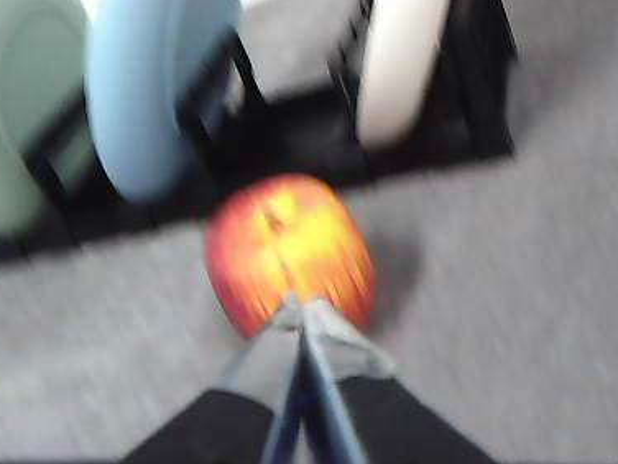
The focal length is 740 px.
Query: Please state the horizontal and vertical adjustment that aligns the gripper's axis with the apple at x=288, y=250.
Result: left: 0.6cm / down: 6.3cm
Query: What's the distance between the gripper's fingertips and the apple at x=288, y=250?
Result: 16.3cm
